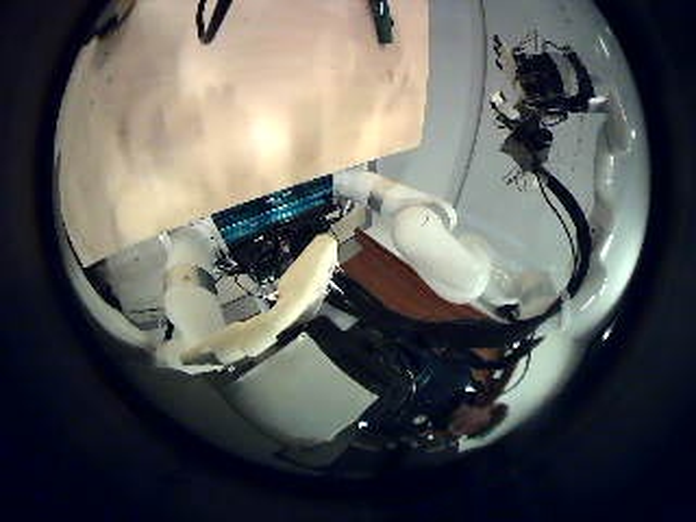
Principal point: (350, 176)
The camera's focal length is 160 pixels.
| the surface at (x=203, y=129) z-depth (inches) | 7.9 |
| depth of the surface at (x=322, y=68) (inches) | 11.7 |
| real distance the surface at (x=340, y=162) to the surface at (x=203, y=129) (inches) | 12.1 |
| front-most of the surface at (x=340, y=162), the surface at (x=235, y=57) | surface at (x=235, y=57) |
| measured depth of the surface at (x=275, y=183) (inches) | 12.7 |
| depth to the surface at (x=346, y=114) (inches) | 15.0 |
